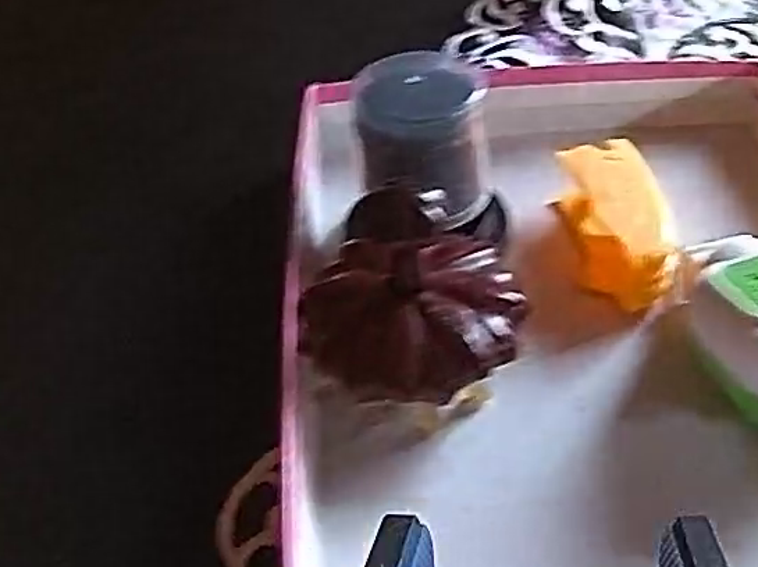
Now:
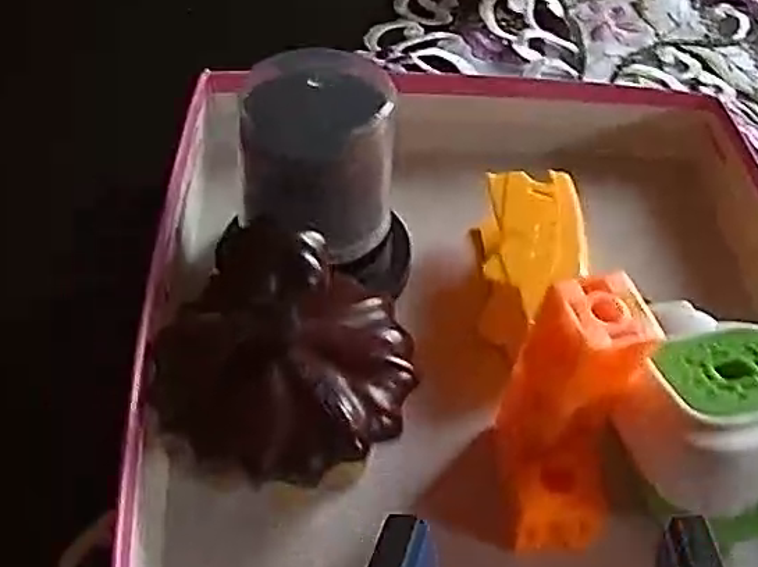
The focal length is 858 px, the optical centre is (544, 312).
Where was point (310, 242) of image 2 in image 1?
[430, 200]
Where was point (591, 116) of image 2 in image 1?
[653, 91]
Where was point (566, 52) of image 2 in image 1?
[626, 40]
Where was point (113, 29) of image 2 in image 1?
[216, 62]
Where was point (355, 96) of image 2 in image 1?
[449, 86]
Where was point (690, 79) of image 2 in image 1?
[738, 53]
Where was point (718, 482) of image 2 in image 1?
out of view
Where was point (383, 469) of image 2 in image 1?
[503, 394]
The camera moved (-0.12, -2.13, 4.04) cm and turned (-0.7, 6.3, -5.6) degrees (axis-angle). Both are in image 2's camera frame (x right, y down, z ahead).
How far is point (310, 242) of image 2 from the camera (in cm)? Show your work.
Same point in image 1: (430, 200)
Lens distortion: small
Corrected for the turn = (430, 200) rotated by (0.7, -6.3, 5.6) degrees = (344, 171)
Disparity in y = 171 - 242 = -71 px
Pixels from centre = 171 - 312 = -141 px
Depth = (focal length * move down - pixels from centre * move ahead) / disparity = (858 * (-2.13) - (-141) * 4.04) / (-71) = (-1827.54 - (-569.64)) / (-71) = -1257.9 / (-71) = 17.7 cm
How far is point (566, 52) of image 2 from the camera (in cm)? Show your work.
Same point in image 1: (626, 40)
Lens distortion: too large to triangulate
Estimated depth ~ 36.6 cm
